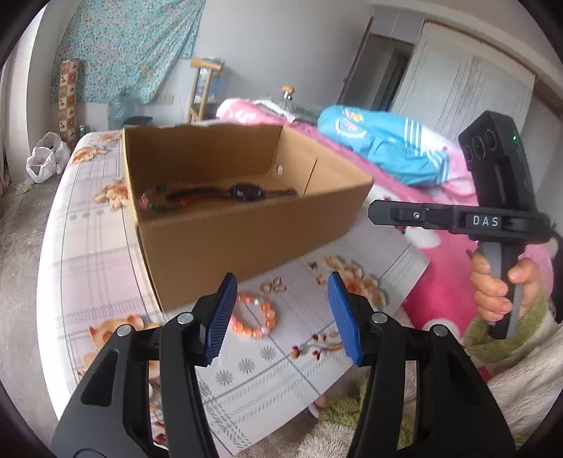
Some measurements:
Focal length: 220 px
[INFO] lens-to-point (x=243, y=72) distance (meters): 1.775
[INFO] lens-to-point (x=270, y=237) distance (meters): 0.207
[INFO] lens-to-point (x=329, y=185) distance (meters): 0.357
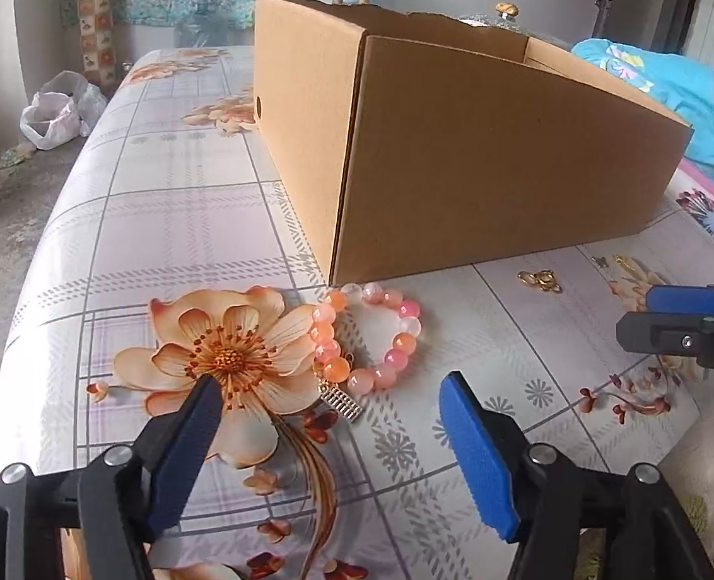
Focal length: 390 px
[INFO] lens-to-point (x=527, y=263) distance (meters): 0.222
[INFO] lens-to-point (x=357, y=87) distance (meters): 0.115
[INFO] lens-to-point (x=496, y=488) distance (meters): 0.070
